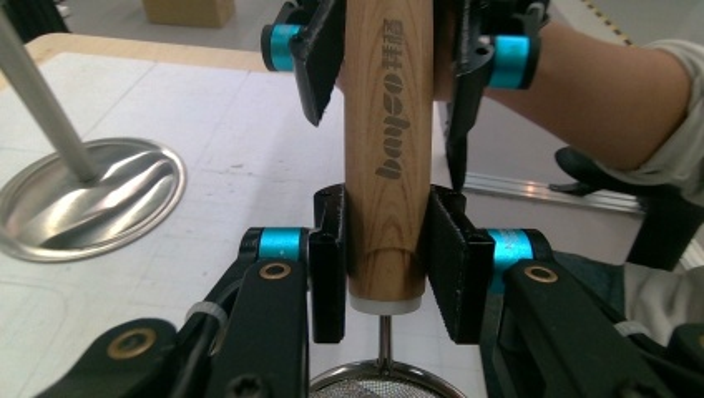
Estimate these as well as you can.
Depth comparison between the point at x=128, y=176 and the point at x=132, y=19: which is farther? the point at x=132, y=19
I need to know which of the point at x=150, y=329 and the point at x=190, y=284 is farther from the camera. the point at x=190, y=284
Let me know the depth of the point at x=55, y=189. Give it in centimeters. about 30.0 cm
